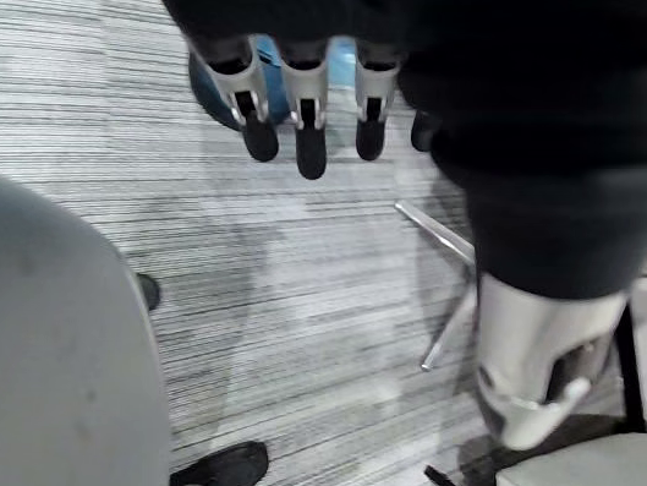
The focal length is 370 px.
Question: Compare the depth of pixel x=584, y=375 and pixel x=341, y=298; which is closer to the camera? Use a full sentence.
Answer: When pixel x=584, y=375 and pixel x=341, y=298 are compared by distance to the camera, the closer is pixel x=584, y=375.

Question: Which of pixel x=103, y=241 and pixel x=219, y=463 is the camera farther from? Use a full sentence.
Answer: Between pixel x=103, y=241 and pixel x=219, y=463, the one lying at greater depth is pixel x=219, y=463.

Question: Tell me the distance from the viewpoint to pixel x=135, y=64. (in mm) Use a full sentence.
Answer: The camera is separated from pixel x=135, y=64 by 538 mm.

Question: Report the depth value at pixel x=82, y=290. (in mm) Use a full sentence.
Answer: Measured from the camera, pixel x=82, y=290 is 130 mm away.

Question: What distance separates pixel x=226, y=258 from the camera? (in mm) Use a full sentence.
Answer: The z-distance from the camera to pixel x=226, y=258 is 565 mm.

Question: Measure pixel x=103, y=241 to pixel x=135, y=64, straight line. (in mm) Use a full sentence.
Answer: As the crow flies, pixel x=103, y=241 to pixel x=135, y=64 is 490 mm.

